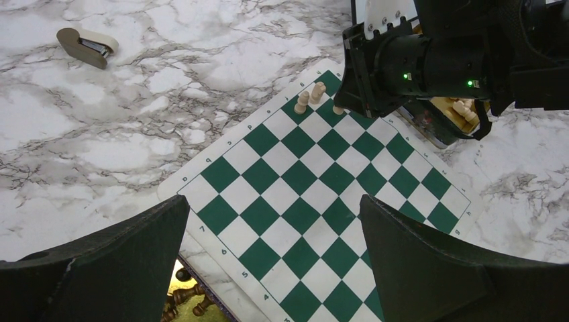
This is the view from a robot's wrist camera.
Does the TCP fall short of the stapler after 20 cm along its heading? Yes or no?
Answer:
Yes
how far left-right is the pale beige pawn at x=304, y=96 relative to the hand
(in centimeters) A rough figure will do.
Answer:
Right: 3 cm
How far should I advance the hand so its fingertips are level with the pale beige pawn at x=304, y=96? (in centimeters) A rough figure will do.
Answer:
25 cm
Tell me the distance between the camera and the board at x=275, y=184. (in centimeters) A rough figure will do.
Answer:
38 cm
How far left/right must the TCP travel to sit in line with the stapler? (in centimeters) A rough figure will do.
Answer:
Left: 26 cm
